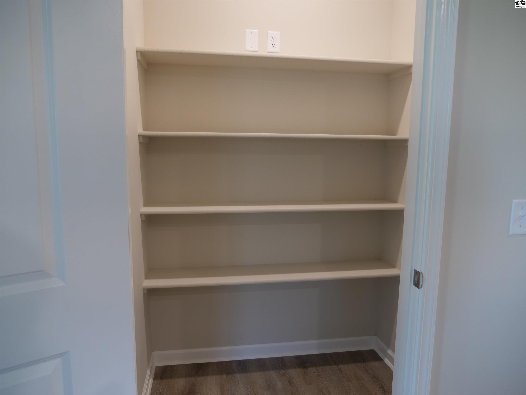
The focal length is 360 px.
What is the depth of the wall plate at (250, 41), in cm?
211.9
